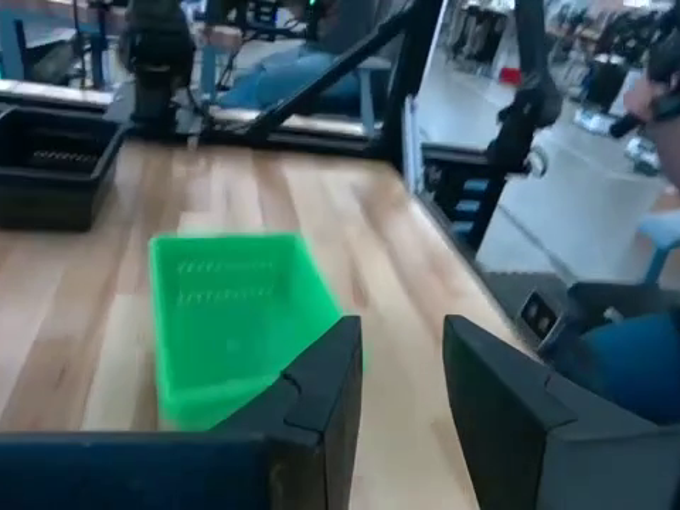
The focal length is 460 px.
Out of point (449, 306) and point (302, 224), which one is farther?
point (302, 224)

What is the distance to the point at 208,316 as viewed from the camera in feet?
1.219

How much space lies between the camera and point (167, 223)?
1.598 ft

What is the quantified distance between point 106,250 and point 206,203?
132 mm

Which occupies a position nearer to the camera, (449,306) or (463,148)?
(449,306)

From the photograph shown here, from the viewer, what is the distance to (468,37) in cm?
382.4

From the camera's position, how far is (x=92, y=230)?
17.79 inches

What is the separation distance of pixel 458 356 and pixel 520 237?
8.480 feet

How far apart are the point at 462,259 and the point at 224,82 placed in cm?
41.9

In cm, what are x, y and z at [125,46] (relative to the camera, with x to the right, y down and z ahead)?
(-27.6, -27.0, 60.6)

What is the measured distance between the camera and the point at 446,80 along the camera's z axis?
11.818 ft

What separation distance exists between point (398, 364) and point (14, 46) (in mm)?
1759

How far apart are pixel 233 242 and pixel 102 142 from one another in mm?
295

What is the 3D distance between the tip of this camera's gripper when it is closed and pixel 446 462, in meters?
0.238

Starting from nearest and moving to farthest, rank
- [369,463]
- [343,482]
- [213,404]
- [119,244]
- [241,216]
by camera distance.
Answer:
1. [343,482]
2. [213,404]
3. [369,463]
4. [119,244]
5. [241,216]

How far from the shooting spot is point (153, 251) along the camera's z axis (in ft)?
1.046

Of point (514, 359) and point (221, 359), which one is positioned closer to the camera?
point (514, 359)

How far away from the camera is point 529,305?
0.430 m

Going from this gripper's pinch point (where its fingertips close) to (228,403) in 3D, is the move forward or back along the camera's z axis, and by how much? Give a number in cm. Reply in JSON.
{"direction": "forward", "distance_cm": 13.3}

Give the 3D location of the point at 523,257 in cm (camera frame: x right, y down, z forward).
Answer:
(94.4, 1.1, 230.5)

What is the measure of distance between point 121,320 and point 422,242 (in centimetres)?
33.7

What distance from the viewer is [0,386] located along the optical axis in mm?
298

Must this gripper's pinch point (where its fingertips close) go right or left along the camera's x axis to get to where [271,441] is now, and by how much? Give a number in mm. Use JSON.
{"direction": "left", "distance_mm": 22}

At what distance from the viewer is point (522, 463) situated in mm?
65

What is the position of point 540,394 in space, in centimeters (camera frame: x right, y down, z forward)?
(3.0, 2.1, 6.6)

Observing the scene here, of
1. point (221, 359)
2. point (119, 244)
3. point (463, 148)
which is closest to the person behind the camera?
point (221, 359)

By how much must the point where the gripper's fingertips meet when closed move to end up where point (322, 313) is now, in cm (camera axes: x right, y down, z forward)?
(-2.9, 2.2, 21.7)
